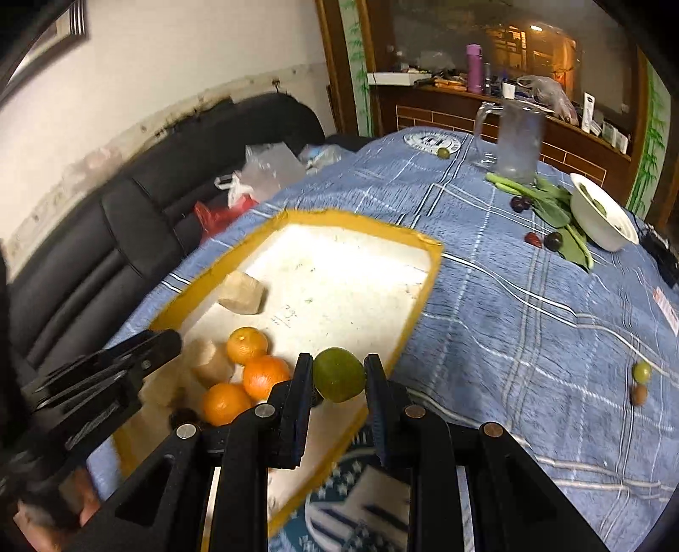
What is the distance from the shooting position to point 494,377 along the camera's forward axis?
164 millimetres

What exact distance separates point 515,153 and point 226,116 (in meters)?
1.02

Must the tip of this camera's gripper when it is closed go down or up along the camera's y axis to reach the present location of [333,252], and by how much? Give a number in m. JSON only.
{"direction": "up", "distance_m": 0.078}

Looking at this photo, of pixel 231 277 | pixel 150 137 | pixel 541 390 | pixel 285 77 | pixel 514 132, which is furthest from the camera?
pixel 285 77

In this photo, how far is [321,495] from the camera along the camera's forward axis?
132 mm

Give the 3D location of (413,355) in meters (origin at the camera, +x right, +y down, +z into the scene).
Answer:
(0.060, 0.048, 0.189)

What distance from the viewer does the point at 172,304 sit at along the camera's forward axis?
210mm

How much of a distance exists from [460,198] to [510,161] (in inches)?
5.34

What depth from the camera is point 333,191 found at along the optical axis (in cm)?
33.9

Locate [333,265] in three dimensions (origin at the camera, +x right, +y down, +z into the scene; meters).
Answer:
(-0.002, -0.028, 0.262)

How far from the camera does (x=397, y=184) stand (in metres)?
0.35

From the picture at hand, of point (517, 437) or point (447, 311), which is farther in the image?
point (447, 311)

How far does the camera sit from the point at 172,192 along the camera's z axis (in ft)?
2.43

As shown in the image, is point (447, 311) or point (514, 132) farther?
point (514, 132)

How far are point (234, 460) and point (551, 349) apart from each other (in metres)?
0.24

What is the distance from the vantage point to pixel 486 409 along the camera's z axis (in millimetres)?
150

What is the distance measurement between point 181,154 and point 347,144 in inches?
28.48

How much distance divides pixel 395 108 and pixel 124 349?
4.268ft

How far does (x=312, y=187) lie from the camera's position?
36.0 cm

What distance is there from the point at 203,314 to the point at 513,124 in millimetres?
491

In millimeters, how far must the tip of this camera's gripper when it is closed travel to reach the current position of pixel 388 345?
80

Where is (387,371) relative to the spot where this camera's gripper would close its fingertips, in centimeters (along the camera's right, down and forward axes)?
(3.2, 1.4, 3.1)

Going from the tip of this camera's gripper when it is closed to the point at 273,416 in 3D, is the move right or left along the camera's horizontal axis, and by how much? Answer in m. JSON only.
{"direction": "left", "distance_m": 0.021}

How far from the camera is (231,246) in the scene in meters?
0.30

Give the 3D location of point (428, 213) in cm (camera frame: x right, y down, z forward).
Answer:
(11.3, -9.6, 29.3)

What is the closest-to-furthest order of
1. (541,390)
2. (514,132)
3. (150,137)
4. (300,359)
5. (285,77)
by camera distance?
(300,359) → (541,390) → (514,132) → (150,137) → (285,77)

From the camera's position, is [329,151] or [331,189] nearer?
[331,189]
